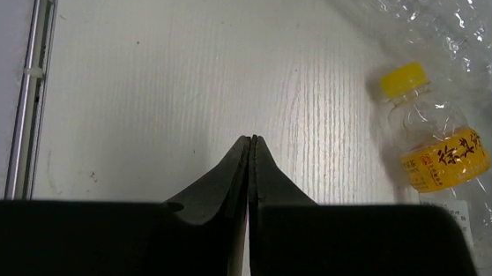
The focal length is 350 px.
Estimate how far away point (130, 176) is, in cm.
26.3
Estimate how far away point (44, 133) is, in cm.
26.3
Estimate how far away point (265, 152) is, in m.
0.13
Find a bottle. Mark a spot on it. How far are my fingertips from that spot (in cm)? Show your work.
Where the fingertips would meet: pixel (250, 145), depth ≈ 14.9 cm
Bottle: pixel (444, 158), depth ≈ 22.8 cm
Forward = object depth - fingertip depth = 22.8 - 14.9 = 7.9 cm
Right of the fingertips ≈ 12.5 cm
Down from the fingertips ≈ 1.8 cm
Distance = sqrt(forward^2 + right^2 + down^2) = sqrt(7.9^2 + 12.5^2 + 1.8^2) = 14.9 cm
